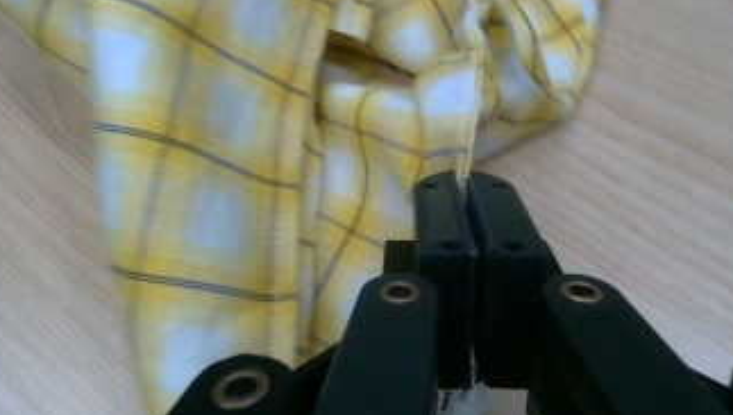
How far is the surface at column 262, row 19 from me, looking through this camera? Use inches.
~5.7 inches
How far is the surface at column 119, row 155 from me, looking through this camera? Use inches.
~4.5 inches
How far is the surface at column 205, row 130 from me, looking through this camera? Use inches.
~5.0 inches
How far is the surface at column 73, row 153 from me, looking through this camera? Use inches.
~6.8 inches
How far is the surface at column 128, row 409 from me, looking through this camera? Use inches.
~5.1 inches
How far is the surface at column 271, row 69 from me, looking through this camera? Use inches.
~5.8 inches
